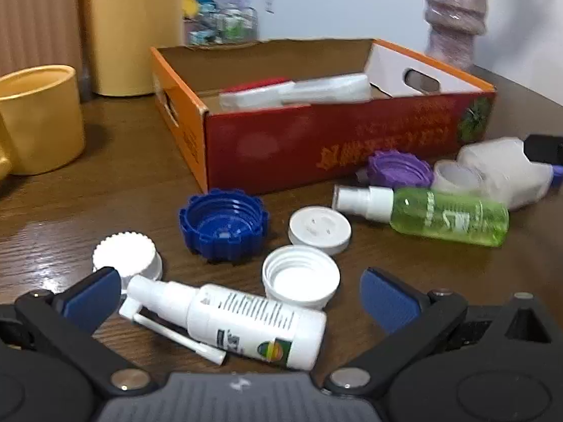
> To bring the yellow mug toward the green spray bottle at x=440, y=215, should the gripper drag it rightward in the image?
yes
> If the yellow mug were stacked directly on top of the white spray bottle at x=244, y=323, which way would the yellow mug have to shift sideways in the image: right or left?
right
> Which edge of the image, right or left, should be trimmed inward to remove the white spray bottle at x=244, y=323 while keeping the green spray bottle at x=440, y=215?
left
